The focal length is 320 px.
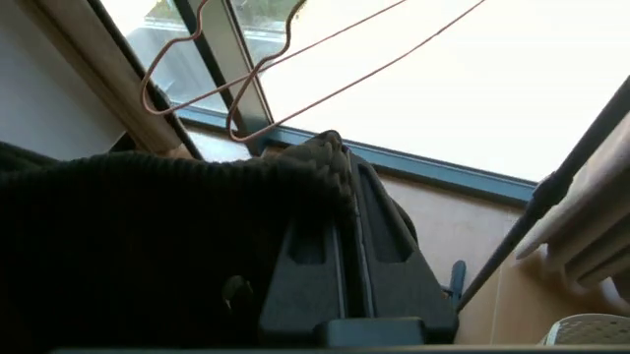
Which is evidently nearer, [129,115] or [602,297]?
[602,297]

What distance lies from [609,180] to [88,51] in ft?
6.22

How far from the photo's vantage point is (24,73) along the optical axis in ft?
4.46

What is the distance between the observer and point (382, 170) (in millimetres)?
1491

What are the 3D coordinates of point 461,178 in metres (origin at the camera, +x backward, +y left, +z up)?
(-1.387, -0.641, -0.001)

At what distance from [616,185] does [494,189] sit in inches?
21.85

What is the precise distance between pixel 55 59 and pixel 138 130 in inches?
18.54

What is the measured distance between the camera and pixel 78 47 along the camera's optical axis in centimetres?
134.9

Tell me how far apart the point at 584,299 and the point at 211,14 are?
1721 mm

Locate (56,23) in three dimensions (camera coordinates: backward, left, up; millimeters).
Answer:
(-1263, 1041, 627)

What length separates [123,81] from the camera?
4.925 feet

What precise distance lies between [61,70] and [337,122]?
132.5 centimetres

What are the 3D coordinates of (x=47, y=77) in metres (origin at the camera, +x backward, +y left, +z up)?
(-1.440, 1.227, 0.466)

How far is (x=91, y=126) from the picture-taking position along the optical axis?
1674mm

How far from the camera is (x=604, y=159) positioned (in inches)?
29.85

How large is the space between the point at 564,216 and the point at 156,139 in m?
1.87

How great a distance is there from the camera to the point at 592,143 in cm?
36.0

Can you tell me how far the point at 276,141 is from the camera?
5.528 feet

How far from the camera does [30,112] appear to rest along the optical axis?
1423 mm
